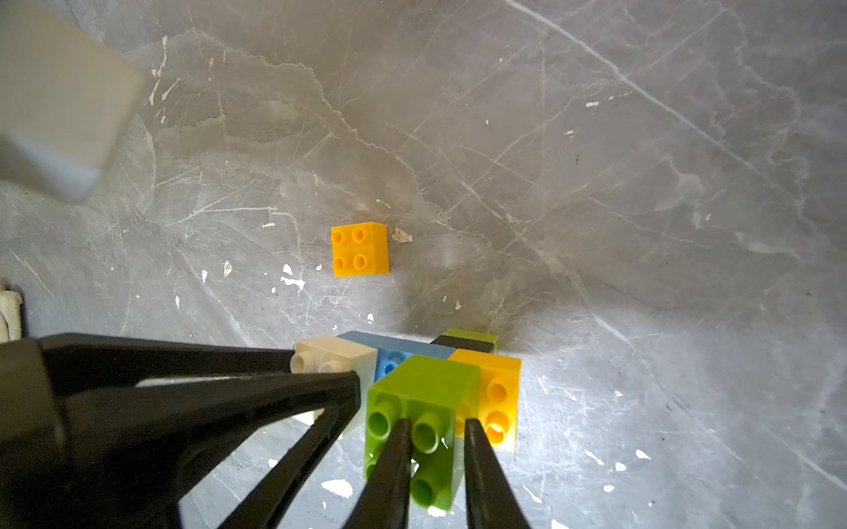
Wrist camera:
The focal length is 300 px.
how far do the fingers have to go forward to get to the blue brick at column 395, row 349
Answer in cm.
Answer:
around 4.3 cm
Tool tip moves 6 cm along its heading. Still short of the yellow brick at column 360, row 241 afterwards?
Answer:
yep
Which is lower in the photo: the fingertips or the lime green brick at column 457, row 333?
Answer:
the fingertips
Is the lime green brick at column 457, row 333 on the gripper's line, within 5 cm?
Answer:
yep
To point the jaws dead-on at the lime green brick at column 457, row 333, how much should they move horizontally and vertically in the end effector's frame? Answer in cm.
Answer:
right 1.2 cm and down 2.2 cm
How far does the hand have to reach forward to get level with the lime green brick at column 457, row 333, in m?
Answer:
around 0.074 m
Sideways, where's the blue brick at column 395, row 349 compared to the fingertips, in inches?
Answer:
left 0.7 in
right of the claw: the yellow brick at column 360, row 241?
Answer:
nope
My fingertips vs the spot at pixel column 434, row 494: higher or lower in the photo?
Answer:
higher
